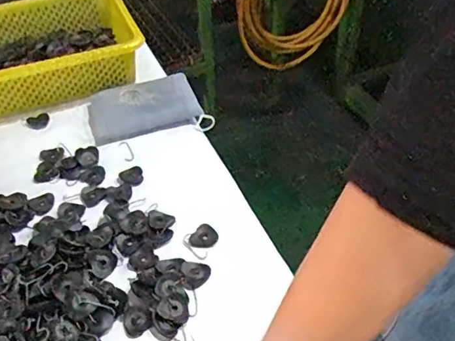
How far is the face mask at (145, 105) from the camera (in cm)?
79.7
